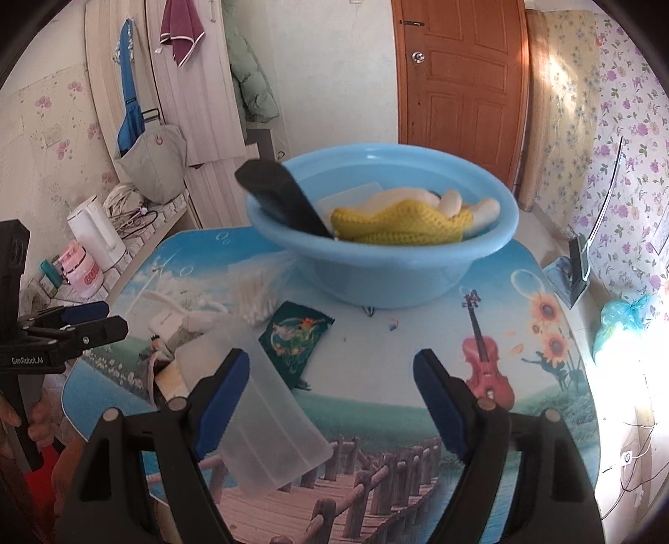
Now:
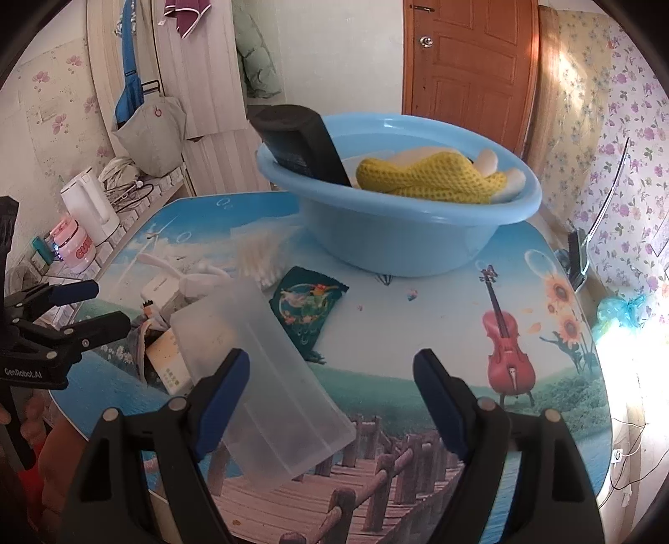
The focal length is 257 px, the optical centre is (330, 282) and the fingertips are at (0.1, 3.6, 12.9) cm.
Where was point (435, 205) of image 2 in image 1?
[402, 249]
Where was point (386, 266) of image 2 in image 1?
[368, 299]
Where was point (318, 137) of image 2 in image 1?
[291, 194]
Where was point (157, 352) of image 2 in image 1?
[164, 380]
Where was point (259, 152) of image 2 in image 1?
[247, 198]
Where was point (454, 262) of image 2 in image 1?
[435, 291]
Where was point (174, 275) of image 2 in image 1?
[178, 311]
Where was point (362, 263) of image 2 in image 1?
[347, 297]
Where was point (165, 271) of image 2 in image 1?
[169, 307]
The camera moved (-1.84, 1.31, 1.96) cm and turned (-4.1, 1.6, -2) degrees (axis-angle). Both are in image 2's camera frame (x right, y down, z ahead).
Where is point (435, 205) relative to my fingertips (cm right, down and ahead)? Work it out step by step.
In image 1: (402, 249)
Lens distortion: too large to triangulate
Depth by eye ≈ 11.6 cm
Right of the camera ≈ 5.2 cm
Down from the camera ≈ -3.8 cm
Offset = (right, down, depth) − fingertips = (5.2, -3.8, 11.6) − (0.1, 3.6, 12.9) = (5.1, -7.4, -1.3) cm
Between the fingers? no
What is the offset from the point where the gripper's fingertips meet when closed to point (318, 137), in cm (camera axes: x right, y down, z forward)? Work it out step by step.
In image 1: (291, 194)
Lens distortion: too large to triangulate
Depth by eye ≈ 11.7 cm
Right of the camera ≈ -0.6 cm
Down from the camera ≈ -7.5 cm
Offset = (right, down, depth) − fingertips = (-0.6, -7.5, 11.7) − (0.1, 3.6, 12.9) = (-0.7, -11.1, -1.2) cm
Between the fingers? no
